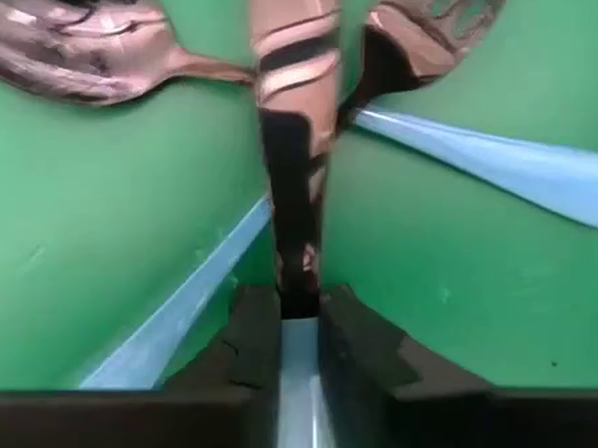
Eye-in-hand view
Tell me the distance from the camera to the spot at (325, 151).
Roughly 0.085 m
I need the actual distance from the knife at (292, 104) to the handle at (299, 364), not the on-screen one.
Roughly 0.053 m
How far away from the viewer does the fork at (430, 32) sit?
Roughly 0.087 m
